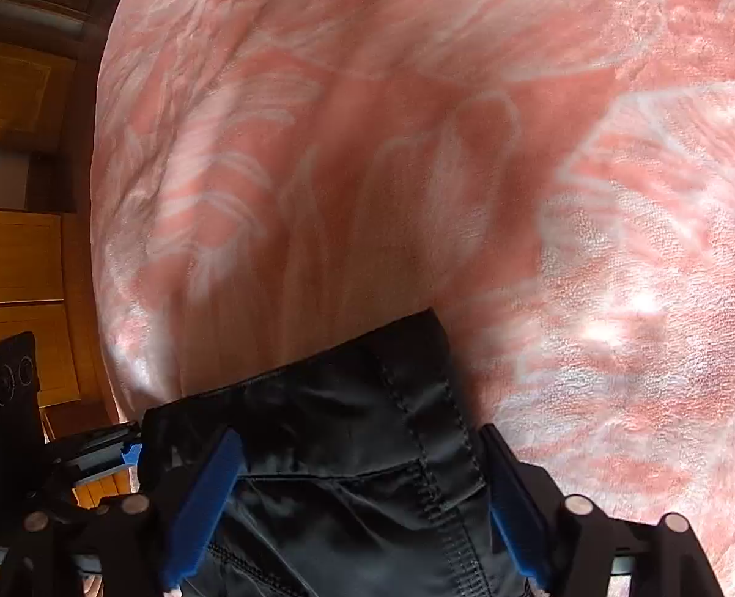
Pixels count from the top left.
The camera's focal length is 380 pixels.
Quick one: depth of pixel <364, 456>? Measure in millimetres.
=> 100 mm.
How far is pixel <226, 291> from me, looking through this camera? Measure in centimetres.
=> The camera is 17.9 cm from pixel <226, 291>.
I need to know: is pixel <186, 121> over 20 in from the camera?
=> No.
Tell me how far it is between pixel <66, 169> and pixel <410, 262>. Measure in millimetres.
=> My estimate is 2017 mm.
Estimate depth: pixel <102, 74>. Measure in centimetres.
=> It's 27.2 cm away.
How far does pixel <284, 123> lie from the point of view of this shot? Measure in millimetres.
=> It's 162 mm away.
